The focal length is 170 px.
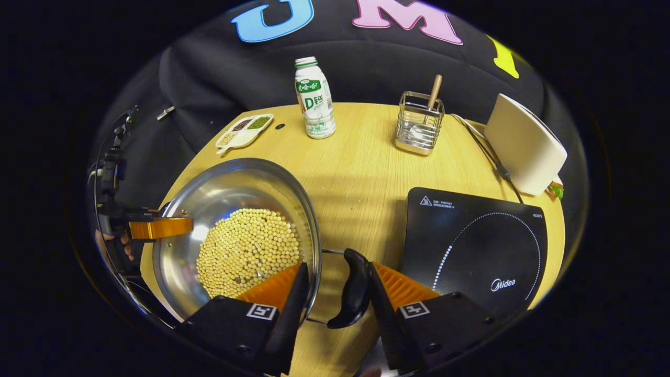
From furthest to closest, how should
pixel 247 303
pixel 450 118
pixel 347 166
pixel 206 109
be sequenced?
pixel 206 109, pixel 450 118, pixel 347 166, pixel 247 303

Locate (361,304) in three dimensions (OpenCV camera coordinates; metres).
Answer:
(0.019, 0.089, 0.093)

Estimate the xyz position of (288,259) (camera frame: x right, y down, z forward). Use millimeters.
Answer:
(-56, 90, 180)

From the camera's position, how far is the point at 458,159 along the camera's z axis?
272mm

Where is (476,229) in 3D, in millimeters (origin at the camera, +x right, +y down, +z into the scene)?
(163, 49, 139)

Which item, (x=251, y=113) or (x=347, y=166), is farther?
(x=251, y=113)

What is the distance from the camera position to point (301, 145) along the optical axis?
1.148 ft

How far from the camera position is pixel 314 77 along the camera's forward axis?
228mm

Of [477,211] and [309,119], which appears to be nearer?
[477,211]

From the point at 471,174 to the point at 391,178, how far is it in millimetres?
174

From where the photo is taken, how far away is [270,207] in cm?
21.4

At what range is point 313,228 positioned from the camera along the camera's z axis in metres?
0.137

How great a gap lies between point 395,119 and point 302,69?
0.885 feet

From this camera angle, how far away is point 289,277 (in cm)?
10.9

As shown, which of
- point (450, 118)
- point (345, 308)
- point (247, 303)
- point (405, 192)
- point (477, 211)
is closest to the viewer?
point (247, 303)

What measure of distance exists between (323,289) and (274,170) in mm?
172

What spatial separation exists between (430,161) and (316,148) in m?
0.229

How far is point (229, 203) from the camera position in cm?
22.1

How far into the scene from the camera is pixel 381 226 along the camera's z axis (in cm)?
21.7

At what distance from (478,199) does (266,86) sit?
0.717m

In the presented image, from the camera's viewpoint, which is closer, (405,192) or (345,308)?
(345,308)

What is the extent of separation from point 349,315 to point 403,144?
0.309 metres

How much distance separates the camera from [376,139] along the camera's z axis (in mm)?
333
